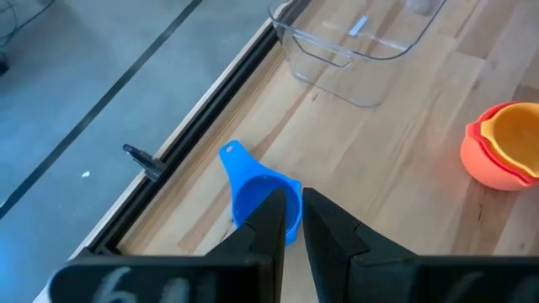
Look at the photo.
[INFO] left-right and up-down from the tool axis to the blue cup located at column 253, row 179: Left by 3.0 centimeters / down by 7.6 centimeters.
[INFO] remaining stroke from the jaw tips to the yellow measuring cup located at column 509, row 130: 16.6 centimeters.
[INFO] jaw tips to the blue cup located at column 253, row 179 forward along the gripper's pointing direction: 18.1 centimeters.
